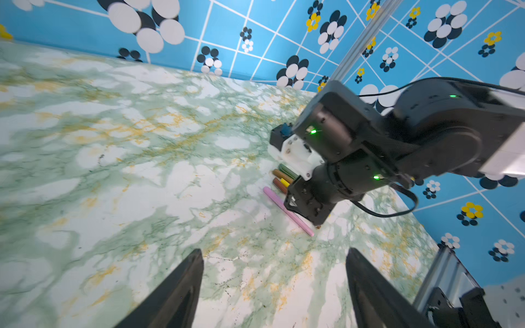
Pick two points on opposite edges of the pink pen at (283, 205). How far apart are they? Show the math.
Actual size ≈ 13.9 cm
Edges: (264, 187), (313, 235)
Size in pixels = sqrt((313 - 264)^2 + (235 - 187)^2) = 69 px
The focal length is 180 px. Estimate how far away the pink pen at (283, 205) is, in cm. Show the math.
Distance = focal length * actual size / size in pixels = 180 * 13.9 / 69 = 36.3 cm
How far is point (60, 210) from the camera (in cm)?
23.2
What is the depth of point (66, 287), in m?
0.201
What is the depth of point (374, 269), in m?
0.078
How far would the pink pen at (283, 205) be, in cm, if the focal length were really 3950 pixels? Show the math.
Distance = focal length * actual size / size in pixels = 3950 * 13.9 / 69 = 795.7 cm
